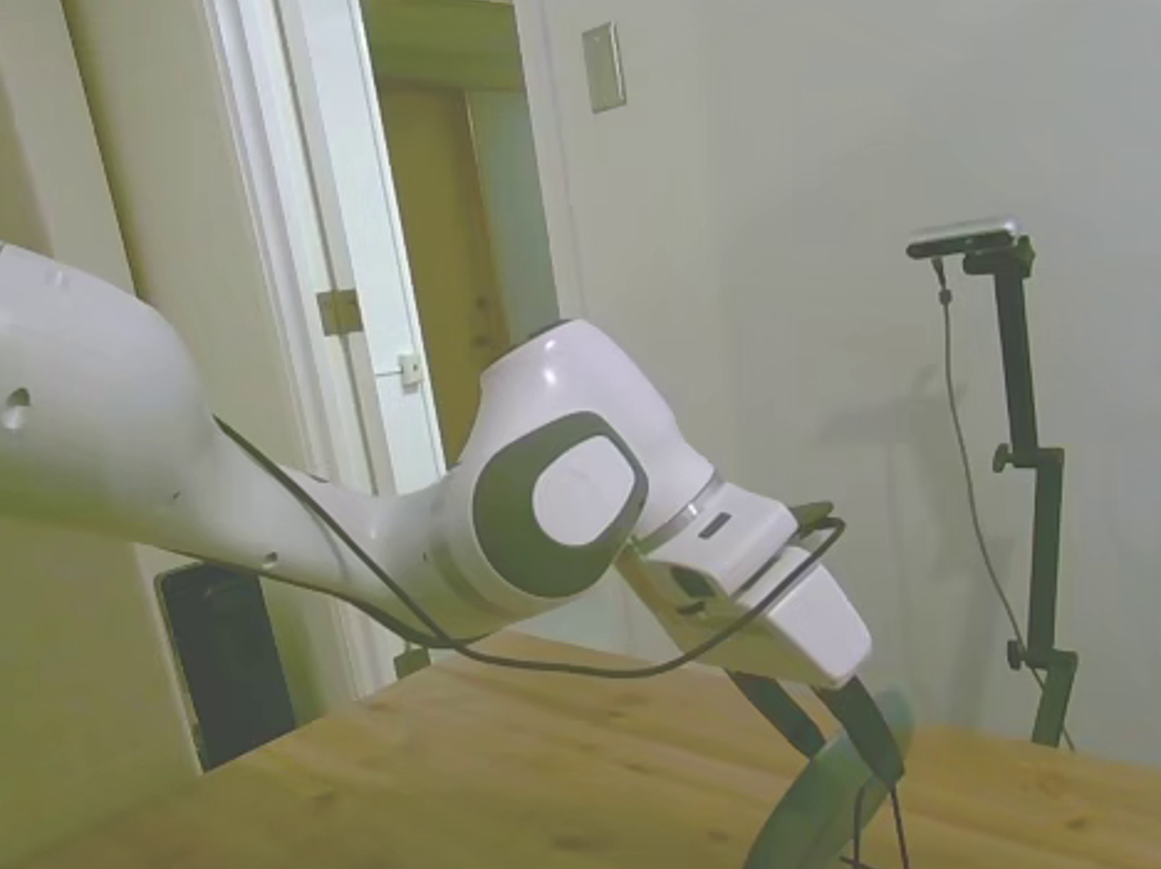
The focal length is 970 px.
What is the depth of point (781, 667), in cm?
58.0
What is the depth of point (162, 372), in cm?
40.2
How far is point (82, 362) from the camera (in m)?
0.38
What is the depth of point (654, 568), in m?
0.57
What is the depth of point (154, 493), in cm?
41.8
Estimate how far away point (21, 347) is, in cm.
36.2
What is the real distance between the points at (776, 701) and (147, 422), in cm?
43.8
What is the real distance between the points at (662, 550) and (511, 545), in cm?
11.2
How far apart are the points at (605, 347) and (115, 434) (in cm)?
26.5
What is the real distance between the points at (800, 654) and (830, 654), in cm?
1.6
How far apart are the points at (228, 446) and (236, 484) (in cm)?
2.0
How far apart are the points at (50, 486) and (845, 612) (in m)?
0.38
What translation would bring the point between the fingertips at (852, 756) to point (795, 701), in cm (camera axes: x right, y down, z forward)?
-3.3, -3.1, 3.1
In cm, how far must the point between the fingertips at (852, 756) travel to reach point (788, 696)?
6.0
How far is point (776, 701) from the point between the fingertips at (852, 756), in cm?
6.3
